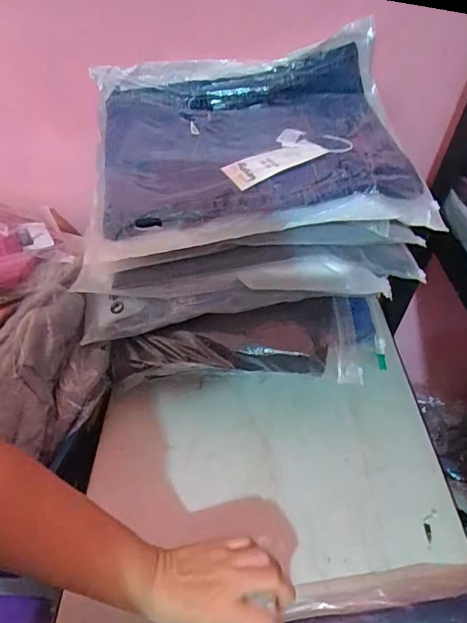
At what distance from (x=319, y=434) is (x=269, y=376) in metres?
0.106

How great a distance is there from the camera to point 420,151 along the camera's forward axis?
2.233ft

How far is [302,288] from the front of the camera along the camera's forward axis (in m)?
0.525

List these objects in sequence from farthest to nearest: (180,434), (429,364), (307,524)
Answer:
1. (429,364)
2. (180,434)
3. (307,524)

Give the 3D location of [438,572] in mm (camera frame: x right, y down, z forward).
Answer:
(223, 284, 485)

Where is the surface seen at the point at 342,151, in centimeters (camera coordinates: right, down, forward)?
(12.2, -17.9, 49.8)

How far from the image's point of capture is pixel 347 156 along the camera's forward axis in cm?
49.4

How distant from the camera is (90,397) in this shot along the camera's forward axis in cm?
55.9

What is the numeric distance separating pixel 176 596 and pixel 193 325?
281 mm

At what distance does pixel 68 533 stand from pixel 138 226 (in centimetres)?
29.2

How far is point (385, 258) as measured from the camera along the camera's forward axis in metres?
0.523

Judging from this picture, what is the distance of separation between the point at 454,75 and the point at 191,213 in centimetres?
40.3

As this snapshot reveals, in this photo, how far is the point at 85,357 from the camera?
566 millimetres

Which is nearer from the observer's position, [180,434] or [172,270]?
[172,270]

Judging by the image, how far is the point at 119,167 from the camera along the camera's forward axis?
53.7 centimetres

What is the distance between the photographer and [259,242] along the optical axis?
0.493 meters

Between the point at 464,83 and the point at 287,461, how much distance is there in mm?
558

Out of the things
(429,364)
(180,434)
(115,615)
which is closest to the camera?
(115,615)

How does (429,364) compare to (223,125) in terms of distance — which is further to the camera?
(429,364)

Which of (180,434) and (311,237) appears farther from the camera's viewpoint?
(180,434)

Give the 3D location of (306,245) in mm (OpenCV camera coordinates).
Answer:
(82, -74, 500)

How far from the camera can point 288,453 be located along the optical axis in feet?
1.906

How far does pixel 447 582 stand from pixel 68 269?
1.786 feet
